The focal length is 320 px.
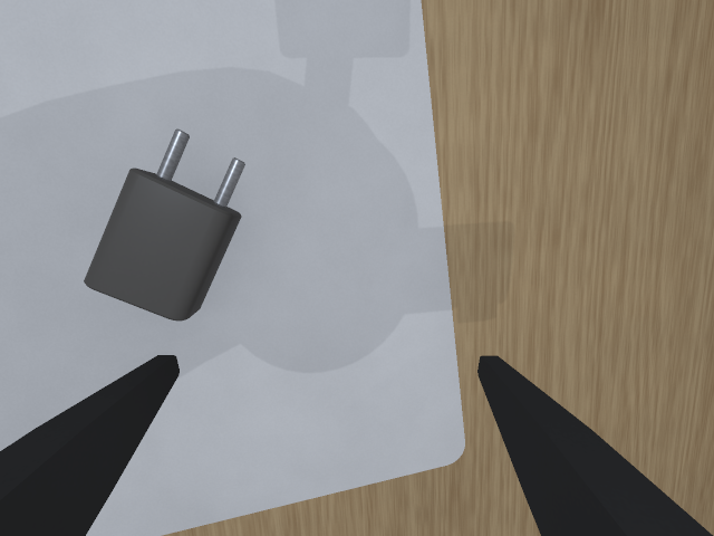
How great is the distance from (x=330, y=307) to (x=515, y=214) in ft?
0.285

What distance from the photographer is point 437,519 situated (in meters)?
0.156

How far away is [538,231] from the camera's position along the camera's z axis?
13.9cm

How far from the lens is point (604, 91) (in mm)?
134

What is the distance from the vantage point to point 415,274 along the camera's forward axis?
0.439ft

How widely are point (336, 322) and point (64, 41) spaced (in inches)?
5.18

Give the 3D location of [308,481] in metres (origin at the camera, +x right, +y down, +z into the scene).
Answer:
(-0.021, 0.094, 0.142)

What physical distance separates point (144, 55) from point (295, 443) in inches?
6.14

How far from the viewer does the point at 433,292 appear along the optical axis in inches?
5.36

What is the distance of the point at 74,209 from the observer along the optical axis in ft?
0.371

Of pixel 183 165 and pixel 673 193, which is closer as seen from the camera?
pixel 183 165

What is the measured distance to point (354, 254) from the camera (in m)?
0.129

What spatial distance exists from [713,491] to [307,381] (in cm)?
23.3

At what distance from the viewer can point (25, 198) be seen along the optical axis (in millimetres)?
111

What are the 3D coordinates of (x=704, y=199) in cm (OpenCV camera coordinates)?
(15.9, -3.1, 14.8)

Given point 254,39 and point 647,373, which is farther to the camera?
point 647,373
